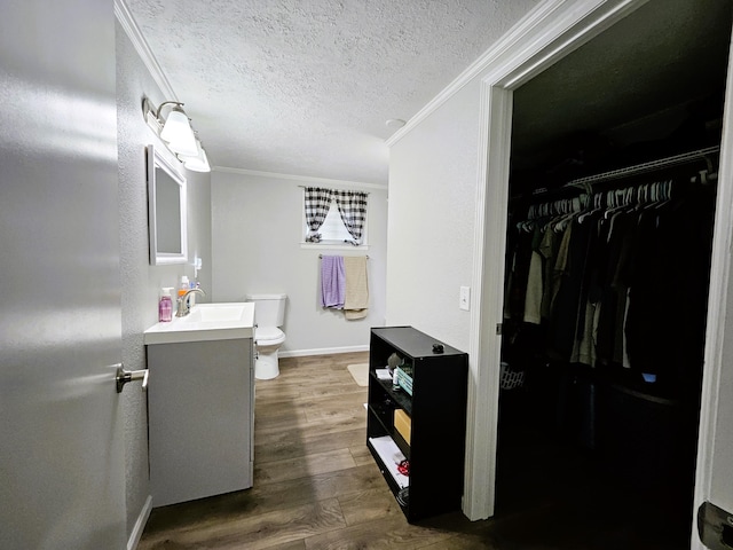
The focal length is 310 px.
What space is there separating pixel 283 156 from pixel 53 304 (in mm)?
2719

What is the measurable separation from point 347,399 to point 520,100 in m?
2.57

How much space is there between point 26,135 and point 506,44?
1.58m

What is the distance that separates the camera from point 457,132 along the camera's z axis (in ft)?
5.37

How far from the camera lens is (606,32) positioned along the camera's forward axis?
1.28m

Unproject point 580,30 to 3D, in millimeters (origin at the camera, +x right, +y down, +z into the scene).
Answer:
(733, -839, 1057)

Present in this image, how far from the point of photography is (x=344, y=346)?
4.04m

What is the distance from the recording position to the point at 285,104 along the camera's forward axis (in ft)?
6.27

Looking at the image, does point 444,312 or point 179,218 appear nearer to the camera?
point 444,312

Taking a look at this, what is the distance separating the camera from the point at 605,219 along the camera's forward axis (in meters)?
1.81

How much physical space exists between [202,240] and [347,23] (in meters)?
2.39

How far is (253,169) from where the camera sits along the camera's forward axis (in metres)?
3.45

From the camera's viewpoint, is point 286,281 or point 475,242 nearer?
point 475,242

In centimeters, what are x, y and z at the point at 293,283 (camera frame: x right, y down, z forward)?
(-89, 11, 378)

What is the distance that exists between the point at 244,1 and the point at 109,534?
65.8 inches

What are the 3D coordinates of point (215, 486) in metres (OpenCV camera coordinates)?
(-0.80, 1.12, 1.63)

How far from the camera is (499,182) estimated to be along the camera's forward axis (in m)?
1.44

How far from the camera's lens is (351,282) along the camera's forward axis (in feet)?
13.0

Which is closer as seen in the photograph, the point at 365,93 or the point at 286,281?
the point at 365,93

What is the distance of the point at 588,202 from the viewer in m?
2.04

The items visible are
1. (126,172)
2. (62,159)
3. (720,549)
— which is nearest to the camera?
(720,549)

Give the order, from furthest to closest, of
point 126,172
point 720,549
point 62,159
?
1. point 126,172
2. point 62,159
3. point 720,549

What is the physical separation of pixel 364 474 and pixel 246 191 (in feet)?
10.0
